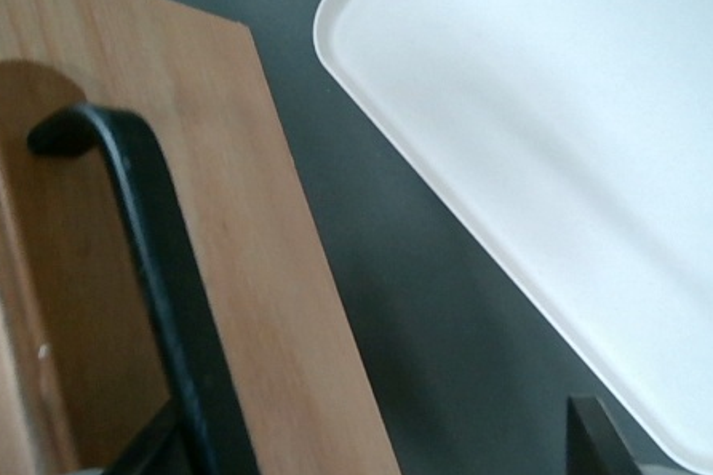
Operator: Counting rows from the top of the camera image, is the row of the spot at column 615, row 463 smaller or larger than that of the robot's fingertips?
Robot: larger
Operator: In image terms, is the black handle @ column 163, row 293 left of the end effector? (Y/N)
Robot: Y
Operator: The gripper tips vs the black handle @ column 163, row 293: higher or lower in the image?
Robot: lower
